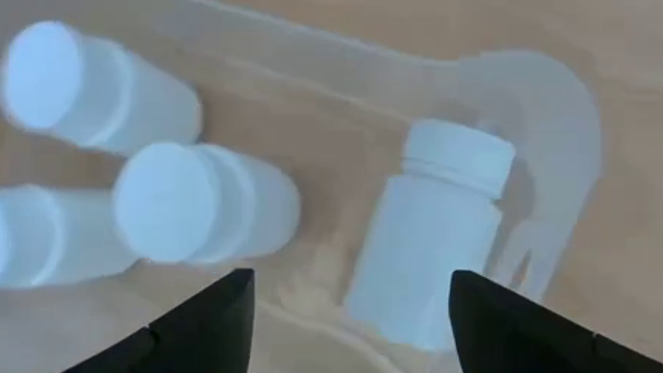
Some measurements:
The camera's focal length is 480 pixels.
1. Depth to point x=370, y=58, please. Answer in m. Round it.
0.20
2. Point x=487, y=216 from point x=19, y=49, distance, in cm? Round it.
17
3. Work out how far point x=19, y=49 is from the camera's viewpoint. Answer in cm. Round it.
16
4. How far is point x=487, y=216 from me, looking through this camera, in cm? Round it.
16
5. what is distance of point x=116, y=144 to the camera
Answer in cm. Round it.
18
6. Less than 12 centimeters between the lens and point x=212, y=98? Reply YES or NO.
NO.
